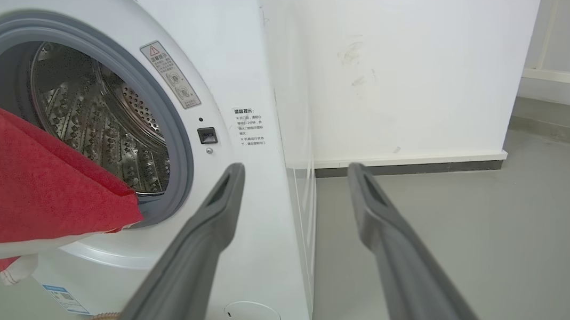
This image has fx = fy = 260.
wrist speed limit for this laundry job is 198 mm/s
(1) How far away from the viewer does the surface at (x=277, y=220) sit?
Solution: ~15.0 inches
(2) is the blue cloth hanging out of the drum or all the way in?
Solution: The cloth is red, not blue, and part of it is outside the drum.
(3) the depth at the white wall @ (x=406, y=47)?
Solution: ~30.3 inches
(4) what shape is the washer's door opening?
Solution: It's round.
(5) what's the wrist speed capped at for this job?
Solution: 198 mm/s
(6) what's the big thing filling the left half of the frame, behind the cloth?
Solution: a front-loading washing machine
